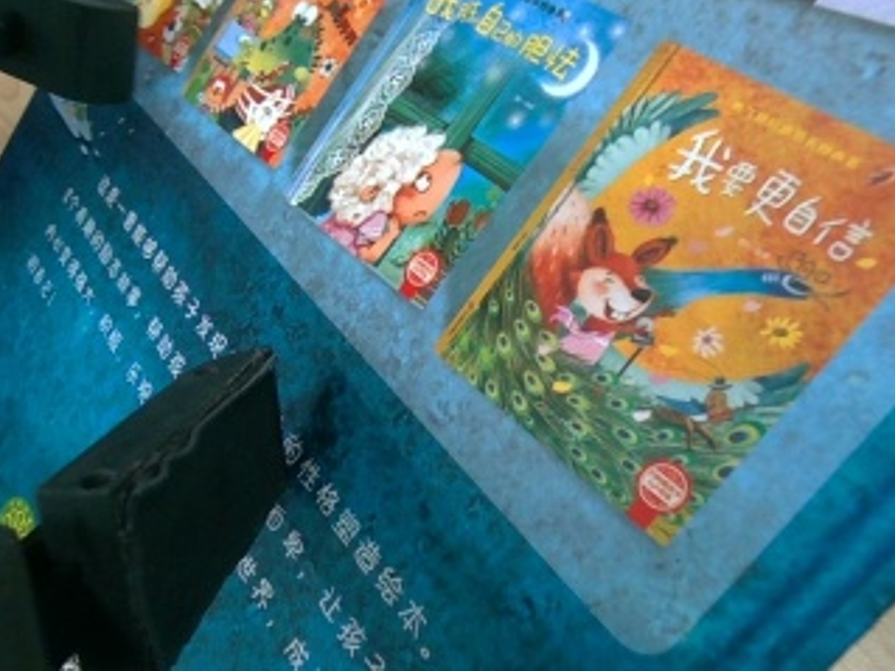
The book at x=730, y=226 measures 5.8 cm across.
